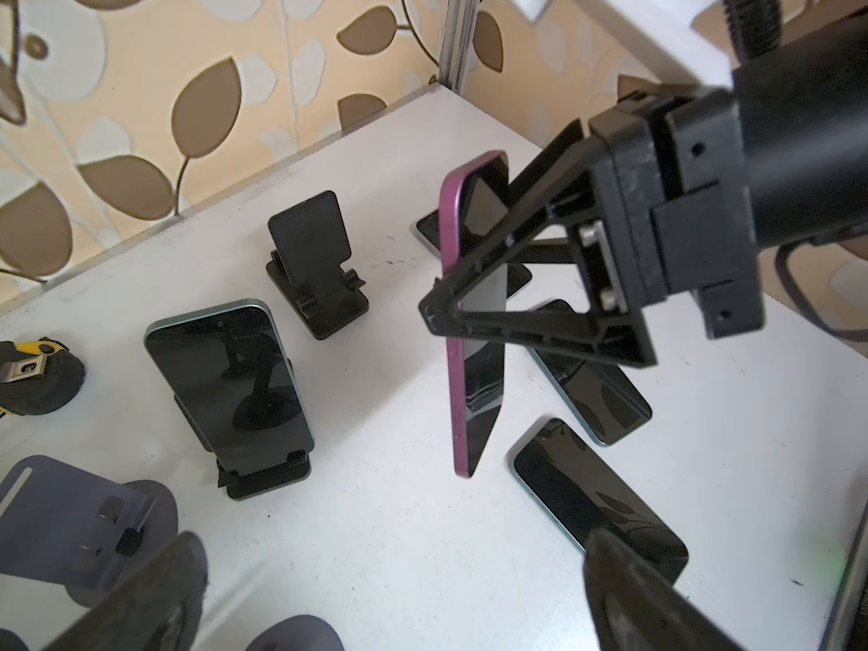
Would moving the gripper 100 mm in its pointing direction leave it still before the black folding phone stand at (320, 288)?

Yes.

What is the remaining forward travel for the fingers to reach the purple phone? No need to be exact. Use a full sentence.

Depth-wise, along the approach, the purple phone lies in front of the fingers by 96 mm.

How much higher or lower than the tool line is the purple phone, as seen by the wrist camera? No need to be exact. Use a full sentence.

The gripper-frame vertical offset from the gripper line to the purple phone comes out to 70 mm up.

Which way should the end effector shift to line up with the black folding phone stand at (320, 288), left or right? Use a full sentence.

With the gripper as reference, the black folding phone stand at (320, 288) sits to the left.

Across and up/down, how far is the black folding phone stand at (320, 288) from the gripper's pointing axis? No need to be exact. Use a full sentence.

To line the gripper up with the black folding phone stand at (320, 288) in its own frame, it should move 73 mm left and 44 mm down.

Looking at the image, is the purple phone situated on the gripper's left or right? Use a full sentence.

The side of the gripper that the purple phone is on is the right.

